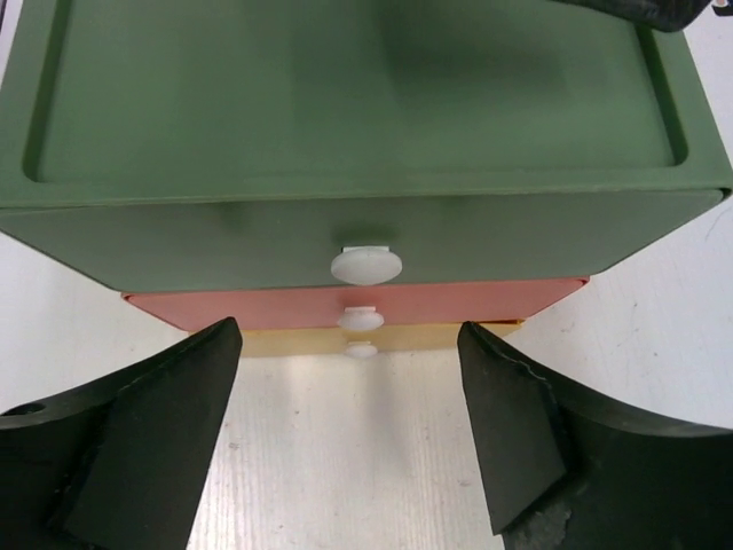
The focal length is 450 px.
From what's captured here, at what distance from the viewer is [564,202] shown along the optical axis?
0.114 metres

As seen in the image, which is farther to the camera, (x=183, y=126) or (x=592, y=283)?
(x=592, y=283)

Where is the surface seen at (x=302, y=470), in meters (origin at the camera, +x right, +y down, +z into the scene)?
(-0.041, 0.121, 0.287)

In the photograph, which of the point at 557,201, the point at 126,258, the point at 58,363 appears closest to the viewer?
the point at 557,201

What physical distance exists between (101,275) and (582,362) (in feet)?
0.977

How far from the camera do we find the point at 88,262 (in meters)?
0.138

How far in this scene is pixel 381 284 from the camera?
7.00 inches

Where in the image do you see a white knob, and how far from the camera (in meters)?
(367, 266), 0.138 meters

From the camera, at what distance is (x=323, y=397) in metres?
0.302

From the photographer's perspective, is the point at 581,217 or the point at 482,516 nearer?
the point at 581,217

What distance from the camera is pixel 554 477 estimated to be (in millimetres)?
71

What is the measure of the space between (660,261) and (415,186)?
1.034 feet

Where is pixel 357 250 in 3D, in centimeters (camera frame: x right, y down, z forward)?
(-0.3, -0.9, 13.4)

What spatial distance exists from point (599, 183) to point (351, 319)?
0.123 m

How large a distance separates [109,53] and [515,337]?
28.4cm

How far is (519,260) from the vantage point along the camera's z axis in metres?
0.157

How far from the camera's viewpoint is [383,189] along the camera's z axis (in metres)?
0.108

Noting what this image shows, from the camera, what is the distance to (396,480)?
0.941 feet
